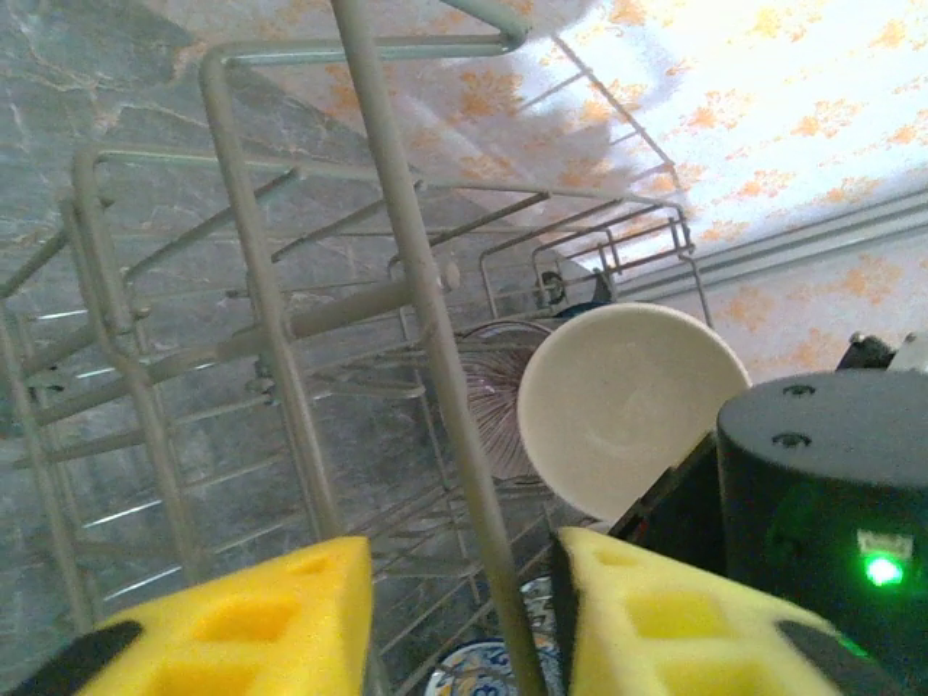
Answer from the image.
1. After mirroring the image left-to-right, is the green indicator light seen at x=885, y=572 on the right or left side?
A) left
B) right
A) left
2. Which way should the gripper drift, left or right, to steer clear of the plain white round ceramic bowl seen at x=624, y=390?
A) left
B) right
A) left
